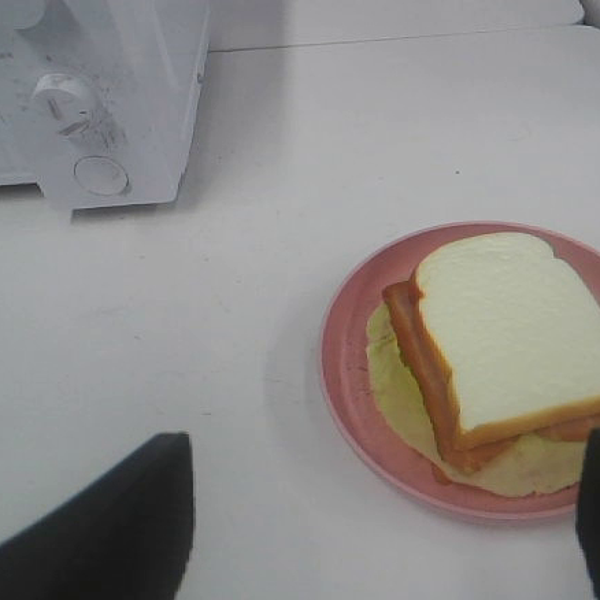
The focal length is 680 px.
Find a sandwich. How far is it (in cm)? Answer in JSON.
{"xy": [518, 363], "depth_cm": 36.7}
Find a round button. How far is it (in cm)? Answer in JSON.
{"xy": [102, 174], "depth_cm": 49.0}
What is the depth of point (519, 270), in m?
0.413
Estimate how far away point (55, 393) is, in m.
0.425
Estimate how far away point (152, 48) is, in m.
0.478
